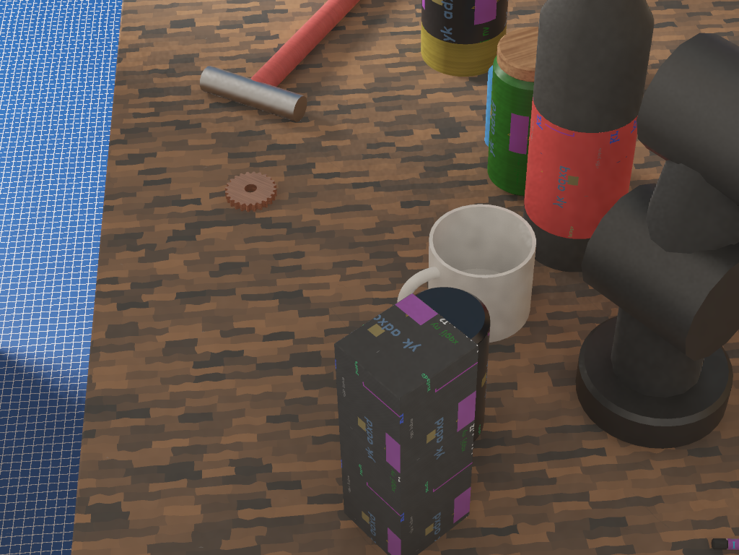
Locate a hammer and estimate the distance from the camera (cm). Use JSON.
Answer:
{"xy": [277, 69], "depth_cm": 134.2}

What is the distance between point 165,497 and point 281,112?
0.454 metres

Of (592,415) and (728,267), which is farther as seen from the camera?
(592,415)

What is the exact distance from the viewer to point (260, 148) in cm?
128.9

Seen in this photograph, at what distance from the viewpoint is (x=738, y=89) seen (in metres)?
0.863

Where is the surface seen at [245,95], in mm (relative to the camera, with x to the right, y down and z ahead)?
(-124, -180, 1319)

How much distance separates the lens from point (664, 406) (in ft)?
3.303

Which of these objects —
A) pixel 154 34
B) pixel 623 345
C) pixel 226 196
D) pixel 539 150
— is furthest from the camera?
pixel 154 34

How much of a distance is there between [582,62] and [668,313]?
0.210m

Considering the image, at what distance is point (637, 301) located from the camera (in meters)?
0.942

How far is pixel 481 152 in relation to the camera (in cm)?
127.8

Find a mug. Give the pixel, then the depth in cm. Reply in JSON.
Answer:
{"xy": [483, 254], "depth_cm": 114.7}

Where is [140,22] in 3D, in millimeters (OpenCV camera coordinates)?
(-250, -278, 1446)

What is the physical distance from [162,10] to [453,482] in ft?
2.436

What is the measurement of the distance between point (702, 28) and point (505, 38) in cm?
35.3

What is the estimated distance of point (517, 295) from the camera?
1.078m

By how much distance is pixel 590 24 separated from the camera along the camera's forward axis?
99.1 cm

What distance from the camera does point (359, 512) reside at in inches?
37.82
